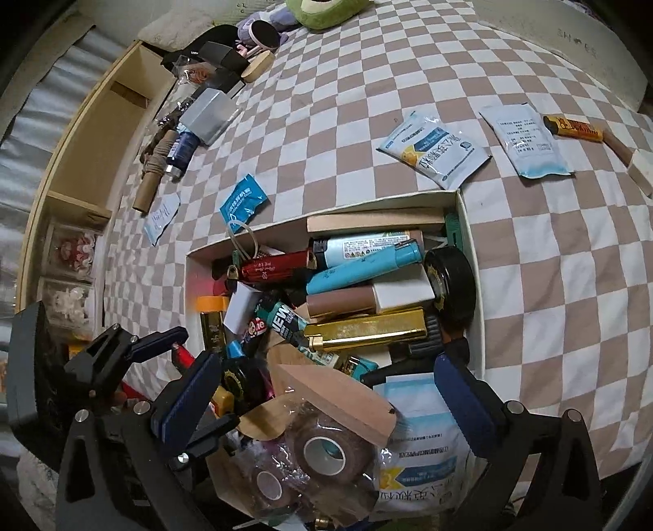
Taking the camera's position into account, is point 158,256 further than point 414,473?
Yes

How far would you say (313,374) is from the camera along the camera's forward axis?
15.3 centimetres

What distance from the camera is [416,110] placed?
21.5cm

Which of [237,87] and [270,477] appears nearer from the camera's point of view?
[270,477]

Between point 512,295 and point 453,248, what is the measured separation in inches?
2.68

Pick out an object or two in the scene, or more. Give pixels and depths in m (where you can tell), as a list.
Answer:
- wooden wedge [338,400]: 0.134 m
- yellow lighter [574,127]
- checked cloth [550,244]

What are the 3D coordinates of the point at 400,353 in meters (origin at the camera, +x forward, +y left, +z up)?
(0.159, -0.048, -0.049)

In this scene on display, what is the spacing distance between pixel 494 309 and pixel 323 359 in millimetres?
132

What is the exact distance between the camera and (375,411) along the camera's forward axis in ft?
0.414

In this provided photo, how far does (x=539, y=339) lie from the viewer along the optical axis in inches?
5.31

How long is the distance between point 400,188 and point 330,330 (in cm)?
14.0

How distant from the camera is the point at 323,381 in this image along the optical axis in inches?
5.78

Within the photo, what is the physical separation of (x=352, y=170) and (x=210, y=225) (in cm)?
21.7

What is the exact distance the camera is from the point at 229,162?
348 millimetres

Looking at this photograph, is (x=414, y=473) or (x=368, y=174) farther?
(x=368, y=174)

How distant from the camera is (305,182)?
10.31 inches

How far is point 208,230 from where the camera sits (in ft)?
1.070

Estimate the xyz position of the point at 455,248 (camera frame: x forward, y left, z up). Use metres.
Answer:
(0.142, -0.079, 0.020)
